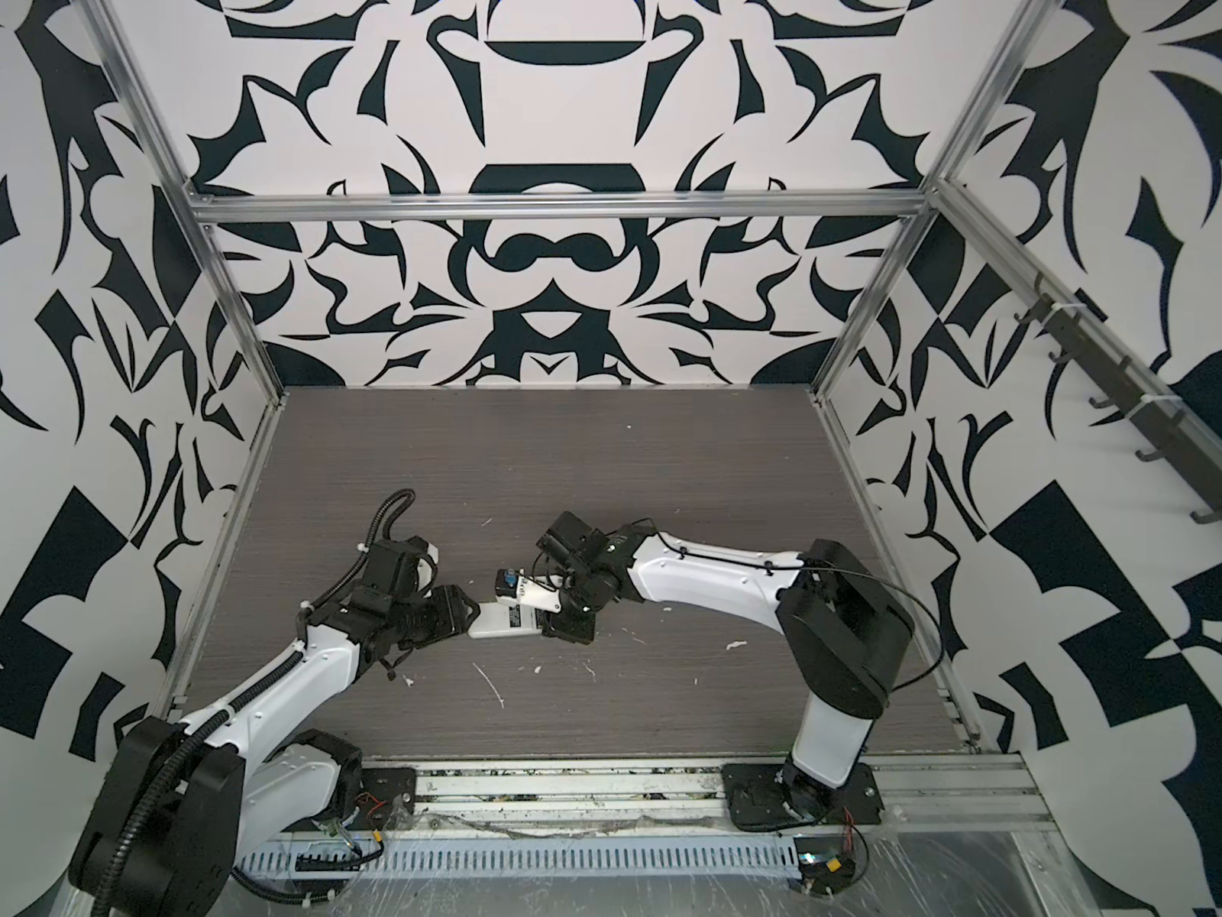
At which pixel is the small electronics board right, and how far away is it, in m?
(828, 865), 0.717 m
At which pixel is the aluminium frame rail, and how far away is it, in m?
(574, 208), 0.935 m
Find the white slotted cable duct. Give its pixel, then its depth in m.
(747, 853), 0.723 m
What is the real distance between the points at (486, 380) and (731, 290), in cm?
52.5
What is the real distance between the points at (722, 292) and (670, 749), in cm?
79.4
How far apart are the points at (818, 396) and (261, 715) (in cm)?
120.0
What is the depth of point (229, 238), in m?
0.993
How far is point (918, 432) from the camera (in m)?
0.988
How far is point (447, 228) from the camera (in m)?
0.994
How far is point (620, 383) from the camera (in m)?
1.276
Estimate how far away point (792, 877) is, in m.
0.708
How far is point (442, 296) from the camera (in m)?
1.104
